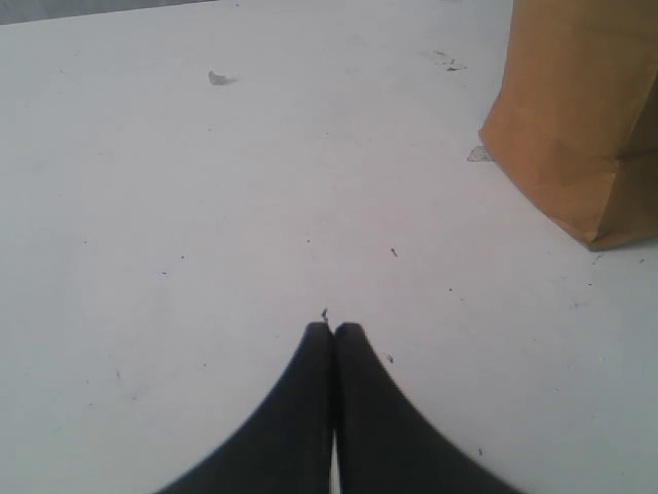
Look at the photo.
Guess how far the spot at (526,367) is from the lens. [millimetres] Close to 263 millimetres.
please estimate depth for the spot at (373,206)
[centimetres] Somewhere near 35.8 centimetres.
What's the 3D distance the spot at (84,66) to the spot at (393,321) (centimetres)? About 43.4 centimetres, straight-line.
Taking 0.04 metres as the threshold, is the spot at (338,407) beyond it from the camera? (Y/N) Y
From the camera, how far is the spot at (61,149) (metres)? Around 0.423 metres.
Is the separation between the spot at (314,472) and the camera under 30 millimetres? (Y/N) N
